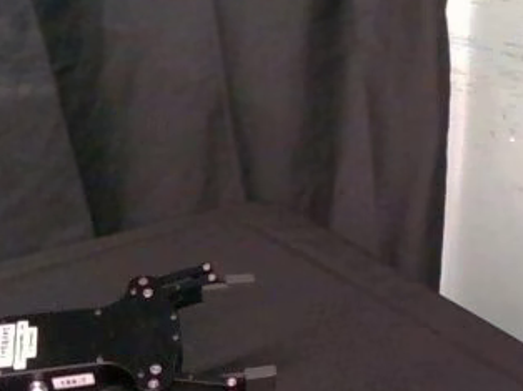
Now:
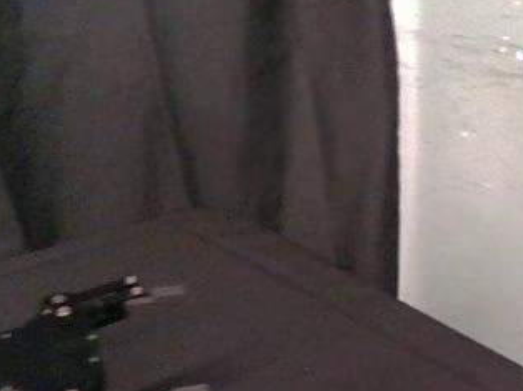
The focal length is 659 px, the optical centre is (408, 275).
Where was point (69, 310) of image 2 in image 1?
[151, 292]
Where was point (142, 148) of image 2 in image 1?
[205, 143]
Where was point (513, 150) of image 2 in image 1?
out of view
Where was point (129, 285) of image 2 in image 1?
[205, 271]
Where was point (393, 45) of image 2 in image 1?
[447, 51]
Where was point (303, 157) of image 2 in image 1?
[355, 156]
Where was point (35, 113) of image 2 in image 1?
[110, 108]
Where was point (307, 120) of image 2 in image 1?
[360, 121]
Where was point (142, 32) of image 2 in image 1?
[211, 33]
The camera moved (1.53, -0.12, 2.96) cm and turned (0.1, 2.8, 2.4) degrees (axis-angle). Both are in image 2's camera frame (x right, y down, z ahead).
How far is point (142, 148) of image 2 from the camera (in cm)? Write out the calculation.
Match in image 1: (205, 143)
Lens distortion: small
Corrected for the turn = (205, 143) rotated by (-0.1, -2.8, -2.4) degrees = (164, 151)
Parallax in x = 164 - 142 = 22 px
Pixels from centre = 164 - 408 = -244 px
Depth = (focal length * move right - pixels from centre * move ahead) / parallax = (659 * 1.53 - (-244) * 2.96) / 22 = (1008.27 - (-722.24)) / 22 = 1730.51 / 22 = 78.7 cm
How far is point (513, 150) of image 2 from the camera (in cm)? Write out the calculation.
Match in image 1: out of view, so can't triangulate
Depth ≈ 85.0 cm
